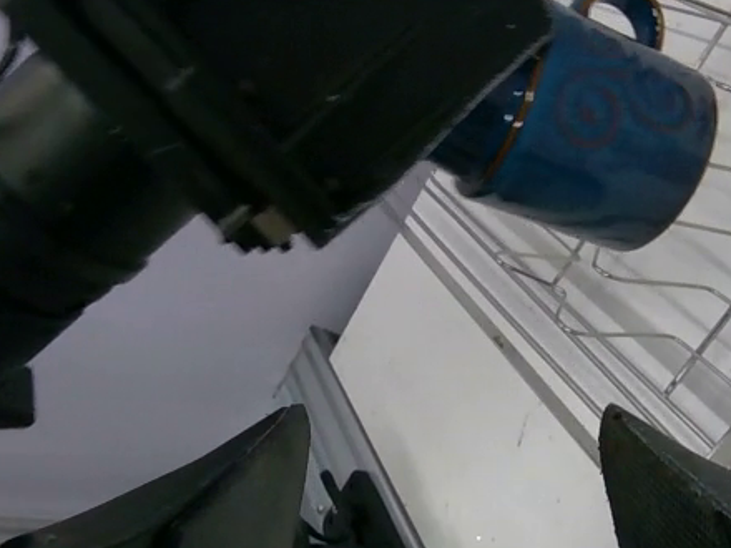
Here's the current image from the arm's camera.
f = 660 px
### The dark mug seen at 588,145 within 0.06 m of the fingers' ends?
no

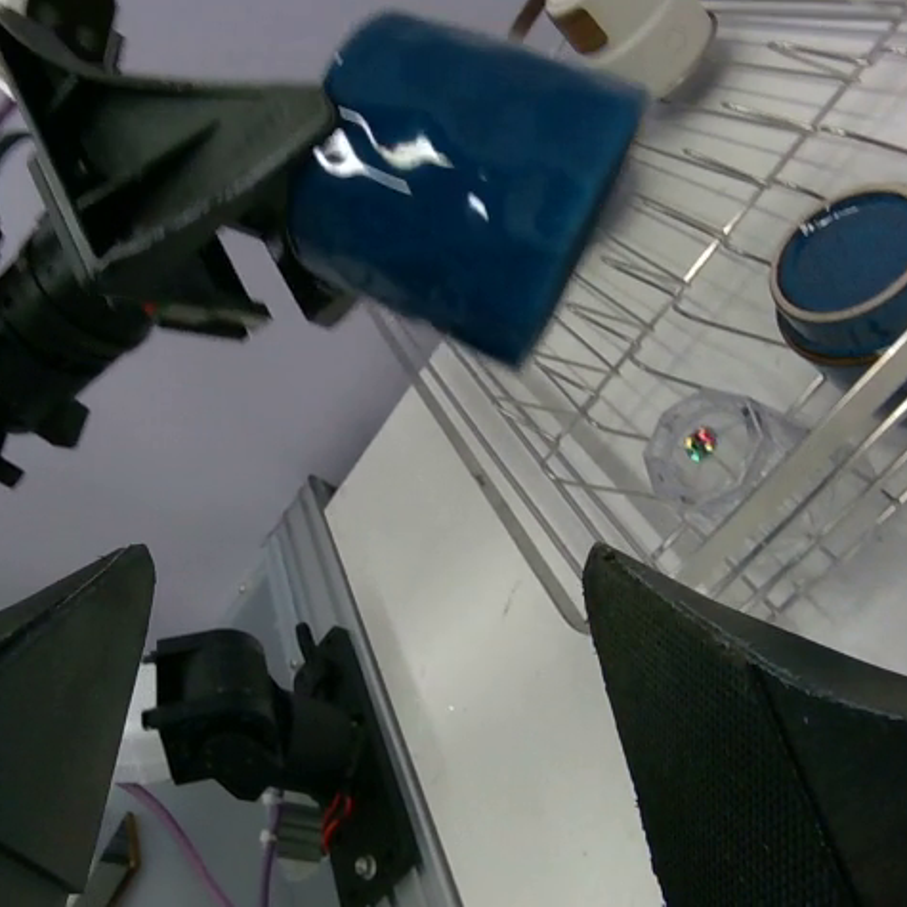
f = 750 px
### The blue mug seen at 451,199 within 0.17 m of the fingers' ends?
yes

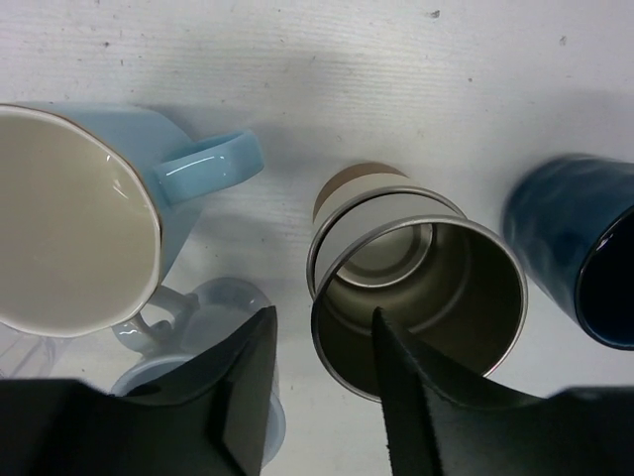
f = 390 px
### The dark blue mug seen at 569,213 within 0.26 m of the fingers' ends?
yes

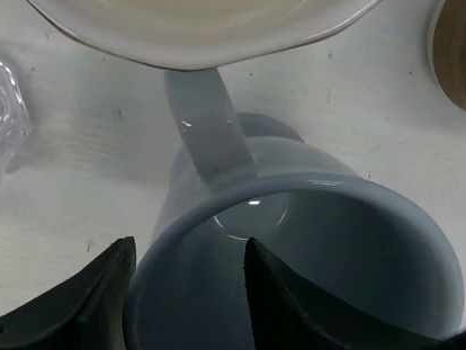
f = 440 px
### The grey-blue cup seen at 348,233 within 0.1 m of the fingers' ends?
yes

